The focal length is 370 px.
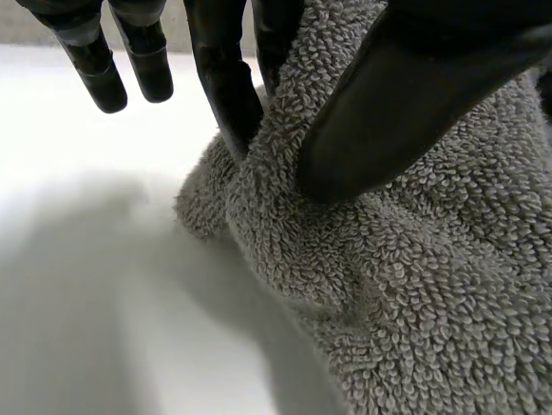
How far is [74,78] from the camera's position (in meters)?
0.445

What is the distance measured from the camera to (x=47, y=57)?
0.490 metres

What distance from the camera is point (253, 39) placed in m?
0.675

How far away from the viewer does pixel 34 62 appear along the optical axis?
464 millimetres

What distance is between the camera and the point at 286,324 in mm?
251

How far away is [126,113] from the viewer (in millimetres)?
398

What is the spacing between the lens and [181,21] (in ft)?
1.993

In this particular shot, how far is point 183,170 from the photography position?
13.46 inches

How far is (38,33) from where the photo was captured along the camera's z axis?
20.88 inches

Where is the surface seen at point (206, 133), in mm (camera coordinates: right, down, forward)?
(-76, -80, 406)

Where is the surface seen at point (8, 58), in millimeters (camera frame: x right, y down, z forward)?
(-337, -187, 458)

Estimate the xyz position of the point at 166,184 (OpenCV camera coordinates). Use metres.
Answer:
(-0.094, -0.020, 0.321)
